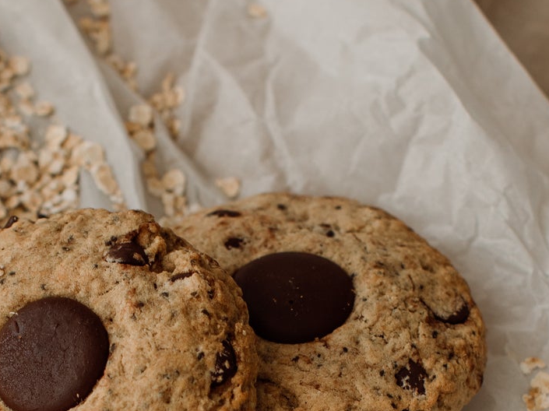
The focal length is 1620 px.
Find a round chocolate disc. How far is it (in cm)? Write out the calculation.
Position in the image: (48, 357)
Endpoints: (11, 405), (86, 306)
Size in the image = √((86 − 11)² + (405 − 306)²) = 124 px
True size ≈ 2.5 cm
Depth = focal length × true size ÷ size in the image = 1620 × 2.5 ÷ 124 = 32.7 cm
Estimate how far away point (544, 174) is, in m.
0.372
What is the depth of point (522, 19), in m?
0.444
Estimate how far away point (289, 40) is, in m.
0.393
